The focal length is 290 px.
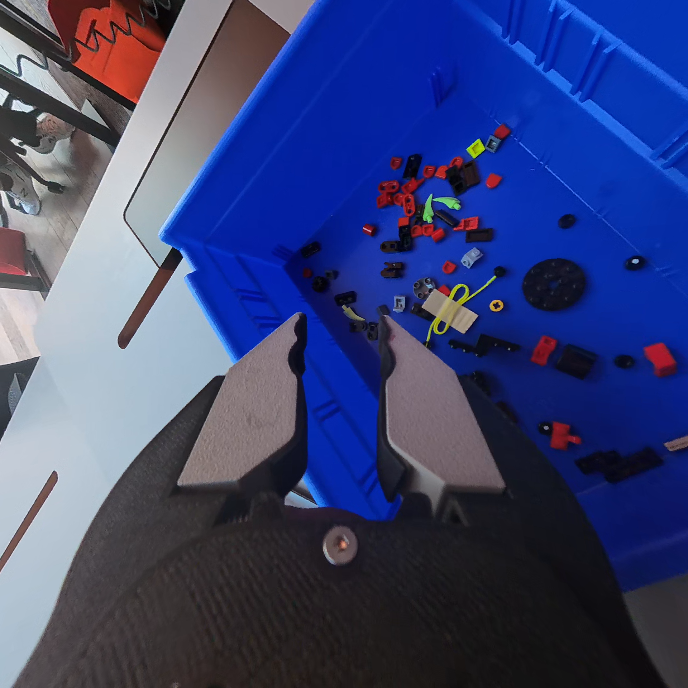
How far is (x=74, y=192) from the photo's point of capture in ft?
5.506

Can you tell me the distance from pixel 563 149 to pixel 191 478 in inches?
8.97

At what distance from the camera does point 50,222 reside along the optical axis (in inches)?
70.63

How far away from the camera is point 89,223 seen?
0.377m

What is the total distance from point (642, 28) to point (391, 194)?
0.135 m

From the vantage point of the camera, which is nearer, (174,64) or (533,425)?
(533,425)

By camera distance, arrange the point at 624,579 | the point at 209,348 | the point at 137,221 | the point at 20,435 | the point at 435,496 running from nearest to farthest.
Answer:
the point at 435,496, the point at 624,579, the point at 209,348, the point at 137,221, the point at 20,435

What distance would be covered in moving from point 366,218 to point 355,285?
2.08 inches

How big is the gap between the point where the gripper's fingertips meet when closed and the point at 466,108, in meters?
0.173

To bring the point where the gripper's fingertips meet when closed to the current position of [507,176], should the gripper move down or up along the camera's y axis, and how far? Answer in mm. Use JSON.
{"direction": "up", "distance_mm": 94}

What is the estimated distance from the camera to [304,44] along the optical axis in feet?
0.448

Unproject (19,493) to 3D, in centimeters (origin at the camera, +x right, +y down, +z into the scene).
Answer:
(-61.3, 28.3, 54.5)

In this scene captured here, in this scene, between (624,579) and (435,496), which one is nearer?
(435,496)

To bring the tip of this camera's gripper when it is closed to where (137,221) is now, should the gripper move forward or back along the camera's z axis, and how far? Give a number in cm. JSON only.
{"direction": "forward", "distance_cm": 18.5}

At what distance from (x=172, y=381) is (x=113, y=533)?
30.9 cm

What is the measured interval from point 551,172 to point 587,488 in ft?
0.639

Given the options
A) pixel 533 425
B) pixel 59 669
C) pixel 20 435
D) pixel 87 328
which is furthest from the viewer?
pixel 20 435

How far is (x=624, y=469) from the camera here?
165mm

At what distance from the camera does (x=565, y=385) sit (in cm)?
17.9

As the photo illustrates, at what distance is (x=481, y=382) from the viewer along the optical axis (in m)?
0.191

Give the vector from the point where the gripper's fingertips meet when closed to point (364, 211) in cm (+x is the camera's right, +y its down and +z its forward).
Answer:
(1.7, -8.9, 7.4)

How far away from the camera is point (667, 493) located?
146mm

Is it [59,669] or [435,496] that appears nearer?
[59,669]

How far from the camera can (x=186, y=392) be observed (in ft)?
1.041

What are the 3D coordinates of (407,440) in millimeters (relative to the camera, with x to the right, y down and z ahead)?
(16, 24, 73)

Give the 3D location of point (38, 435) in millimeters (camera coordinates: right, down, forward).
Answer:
(-532, 160, 502)
